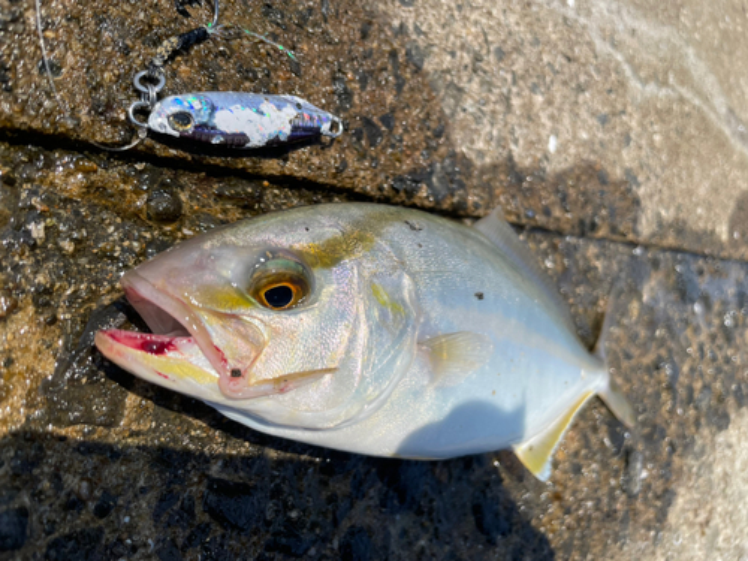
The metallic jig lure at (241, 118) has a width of 0.7 inches.
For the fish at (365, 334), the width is 3.0 inches.
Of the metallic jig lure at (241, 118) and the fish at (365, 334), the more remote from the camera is the metallic jig lure.
